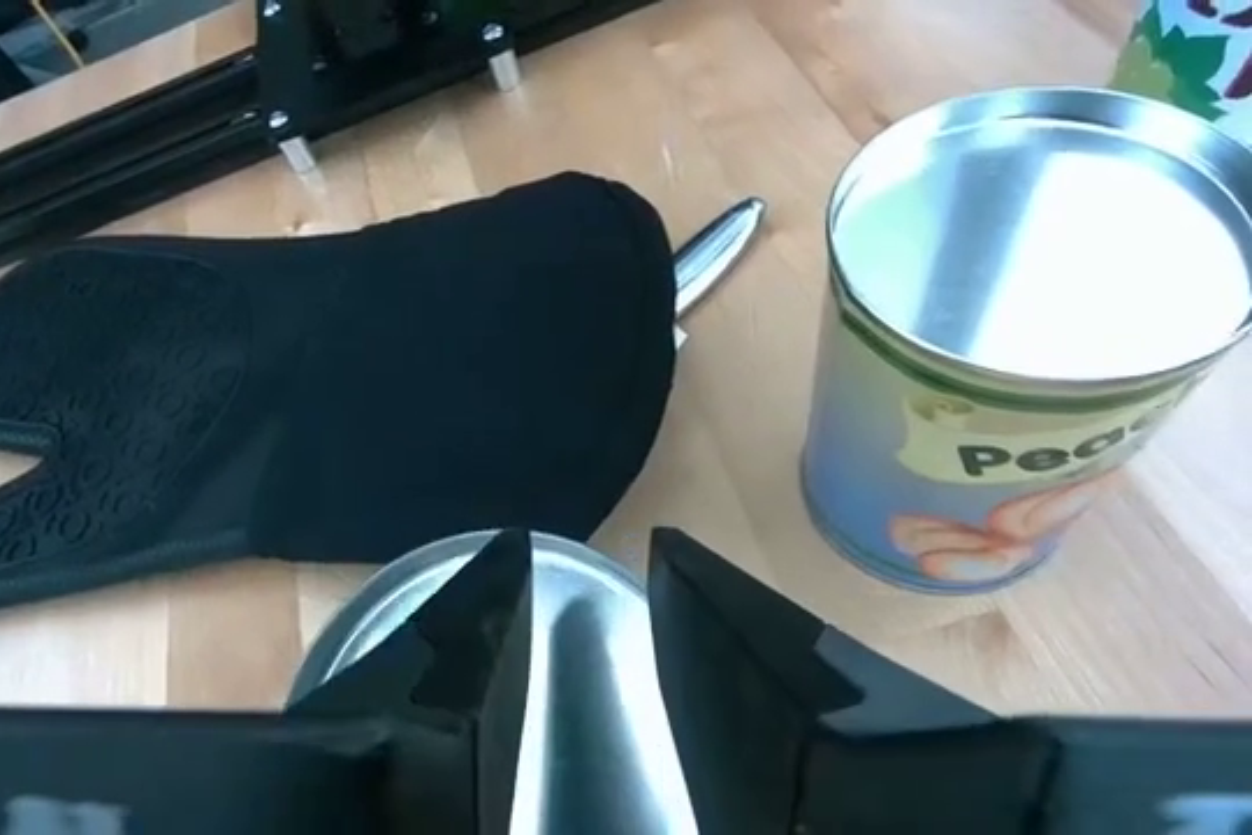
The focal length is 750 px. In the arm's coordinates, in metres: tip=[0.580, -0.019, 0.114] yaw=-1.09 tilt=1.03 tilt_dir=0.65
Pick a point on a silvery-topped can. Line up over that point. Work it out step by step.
Silvery-topped can: at (1037, 309)
Going straight down, the gripper lands at: (599, 584)
Error right in the picture ~ 0.077 m
Error up in the picture ~ 0.039 m
Picture right, in the arm's axes = (cos(yaw), sin(yaw)) = (cos(-1.09), sin(-1.09)) = (0.462, -0.887)
Picture up, in the arm's axes = (-sin(yaw), cos(yaw)) = (0.887, 0.462)
Move = error right * picture right + error up * picture up = 0.077 * (0.462, -0.887) + 0.039 * (0.887, 0.462) = (0.070, -0.050) m
Goal = tip + move = (0.580, -0.019) + (0.070, -0.050) = (0.650, -0.069) m
Length of the move = sqrt(0.070**2 + (-0.050)**2) = 0.086 m
Lined up before the move (within 0.02 m)? 0.086 >= 0.02, so no
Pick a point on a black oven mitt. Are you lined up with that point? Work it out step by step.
Black oven mitt: at (332, 397)
Going straight down, the gripper lands at: (599, 584)
Error right in the picture ~ -0.095 m
Error up in the picture ~ 0.109 m
Picture right, in the arm's axes = (cos(yaw), sin(yaw)) = (cos(-1.09), sin(-1.09)) = (0.462, -0.887)
Picture up, in the arm's axes = (-sin(yaw), cos(yaw)) = (0.887, 0.462)
Move = error right * picture right + error up * picture up = -0.095 * (0.462, -0.887) + 0.109 * (0.887, 0.462) = (0.053, 0.135) m
Goal = tip + move = (0.580, -0.019) + (0.053, 0.135) = (0.633, 0.116) m
Length of the move = sqrt(0.053**2 + 0.135**2) = 0.145 m
Lined up (within 0.02 m)? 0.145 >= 0.02, so no
